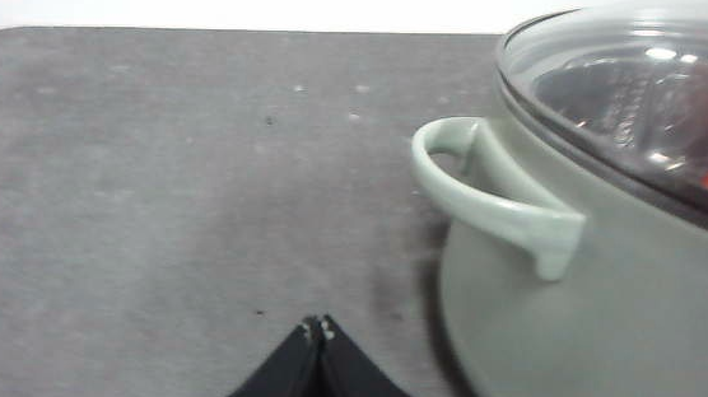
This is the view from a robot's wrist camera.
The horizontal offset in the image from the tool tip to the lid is 14.8 centimetres to the right.
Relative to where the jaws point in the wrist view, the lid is 3.6 centimetres up.
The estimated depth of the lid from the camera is 28.8 centimetres.
